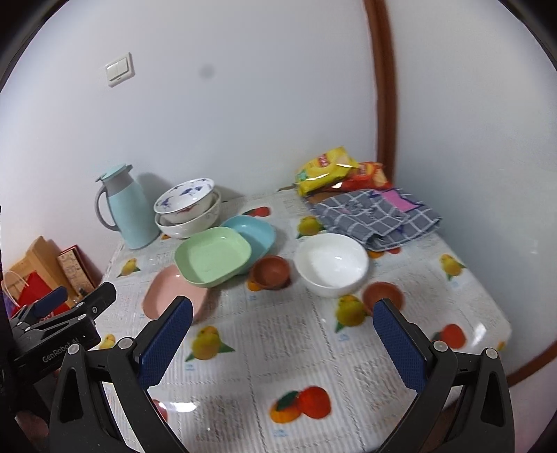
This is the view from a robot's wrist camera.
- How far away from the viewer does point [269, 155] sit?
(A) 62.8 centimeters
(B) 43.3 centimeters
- A
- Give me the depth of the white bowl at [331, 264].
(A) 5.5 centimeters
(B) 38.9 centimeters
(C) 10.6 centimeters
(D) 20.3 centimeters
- B
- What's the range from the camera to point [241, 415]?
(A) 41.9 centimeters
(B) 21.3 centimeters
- B
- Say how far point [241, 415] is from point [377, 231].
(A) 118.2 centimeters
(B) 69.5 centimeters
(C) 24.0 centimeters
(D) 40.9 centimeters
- D
